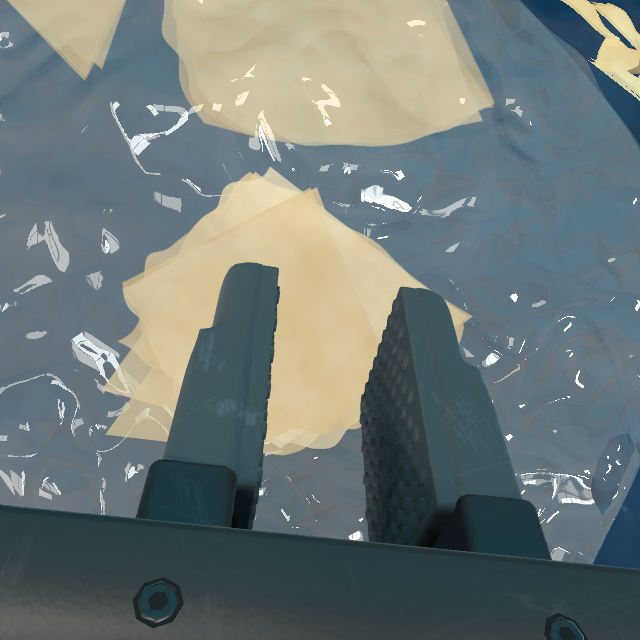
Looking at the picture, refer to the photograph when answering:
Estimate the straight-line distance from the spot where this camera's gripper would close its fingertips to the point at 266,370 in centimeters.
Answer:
3.8

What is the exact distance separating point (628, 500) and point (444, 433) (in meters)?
0.111

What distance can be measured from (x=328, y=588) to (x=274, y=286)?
62mm

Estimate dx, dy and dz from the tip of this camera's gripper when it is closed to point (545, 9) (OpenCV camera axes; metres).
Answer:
(0.074, -0.108, 0.061)

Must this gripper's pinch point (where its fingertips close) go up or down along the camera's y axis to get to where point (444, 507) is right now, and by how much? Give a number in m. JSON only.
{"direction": "down", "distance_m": 0.021}

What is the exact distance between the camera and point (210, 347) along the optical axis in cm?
9.6

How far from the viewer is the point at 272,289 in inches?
4.38

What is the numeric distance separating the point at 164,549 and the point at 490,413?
2.24 inches

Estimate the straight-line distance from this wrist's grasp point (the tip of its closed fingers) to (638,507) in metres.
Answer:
0.112

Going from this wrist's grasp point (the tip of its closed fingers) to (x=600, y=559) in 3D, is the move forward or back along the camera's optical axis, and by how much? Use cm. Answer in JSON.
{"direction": "forward", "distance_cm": 3.4}

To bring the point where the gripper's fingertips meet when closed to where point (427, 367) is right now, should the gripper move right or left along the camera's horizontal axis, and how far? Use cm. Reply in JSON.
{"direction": "right", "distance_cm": 1.8}

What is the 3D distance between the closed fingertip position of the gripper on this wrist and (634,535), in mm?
113

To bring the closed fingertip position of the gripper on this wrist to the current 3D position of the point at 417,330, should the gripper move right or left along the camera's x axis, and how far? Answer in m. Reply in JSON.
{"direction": "right", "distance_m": 0.018}

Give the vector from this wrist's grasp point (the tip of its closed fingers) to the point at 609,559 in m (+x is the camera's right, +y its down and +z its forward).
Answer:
(0.082, 0.064, 0.034)

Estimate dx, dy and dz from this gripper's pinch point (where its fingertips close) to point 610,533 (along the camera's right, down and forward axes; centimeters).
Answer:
(8.3, 5.7, 3.6)

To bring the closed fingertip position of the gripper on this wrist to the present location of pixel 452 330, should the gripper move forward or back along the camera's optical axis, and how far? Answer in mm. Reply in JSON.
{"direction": "back", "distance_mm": 19}

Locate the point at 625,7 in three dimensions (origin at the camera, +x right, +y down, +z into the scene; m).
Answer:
(0.104, -0.106, 0.197)

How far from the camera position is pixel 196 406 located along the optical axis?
8.5cm

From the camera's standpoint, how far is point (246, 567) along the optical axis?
0.202 ft

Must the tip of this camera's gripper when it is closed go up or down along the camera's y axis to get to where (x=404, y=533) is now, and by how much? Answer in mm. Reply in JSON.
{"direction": "down", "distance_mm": 29}
